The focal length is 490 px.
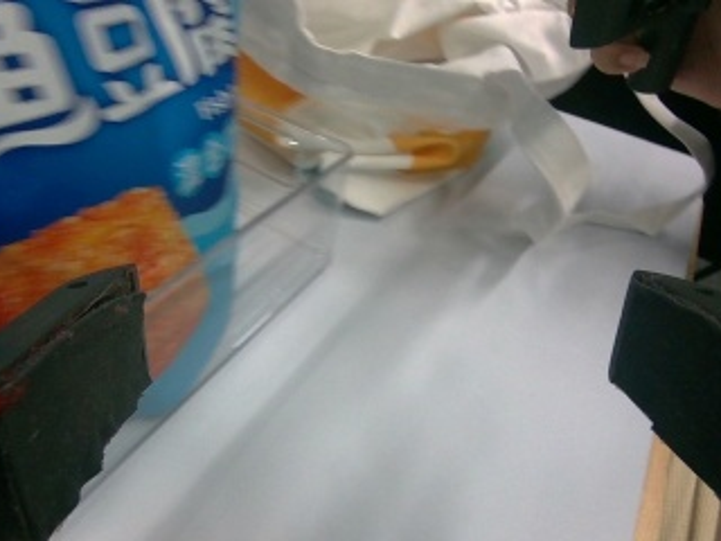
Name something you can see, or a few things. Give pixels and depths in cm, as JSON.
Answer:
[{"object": "tray", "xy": [289, 253], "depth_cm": 26.7}, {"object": "pouch", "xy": [25, 136], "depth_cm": 12.1}]

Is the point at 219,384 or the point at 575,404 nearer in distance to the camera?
the point at 219,384

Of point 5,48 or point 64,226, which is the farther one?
point 64,226

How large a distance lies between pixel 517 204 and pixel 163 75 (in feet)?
0.96

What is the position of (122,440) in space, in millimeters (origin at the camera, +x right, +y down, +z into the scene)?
(-99, 71, 197)

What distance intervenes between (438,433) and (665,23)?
0.22 m

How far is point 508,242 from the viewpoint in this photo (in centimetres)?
34.7

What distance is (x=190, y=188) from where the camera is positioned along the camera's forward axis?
0.572 feet

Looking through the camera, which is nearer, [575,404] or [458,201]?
[575,404]

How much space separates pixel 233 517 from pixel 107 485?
52 millimetres

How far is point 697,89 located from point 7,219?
1.057 ft

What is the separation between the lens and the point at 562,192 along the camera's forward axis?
258mm

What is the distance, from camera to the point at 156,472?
0.642ft

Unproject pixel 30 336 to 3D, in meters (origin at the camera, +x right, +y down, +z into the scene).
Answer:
(-0.044, 0.009, 0.062)

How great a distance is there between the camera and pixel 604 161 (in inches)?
18.06

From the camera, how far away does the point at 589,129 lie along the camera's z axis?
505 millimetres

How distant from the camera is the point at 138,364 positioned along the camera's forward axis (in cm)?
8.1

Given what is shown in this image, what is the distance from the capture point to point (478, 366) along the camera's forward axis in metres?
0.26
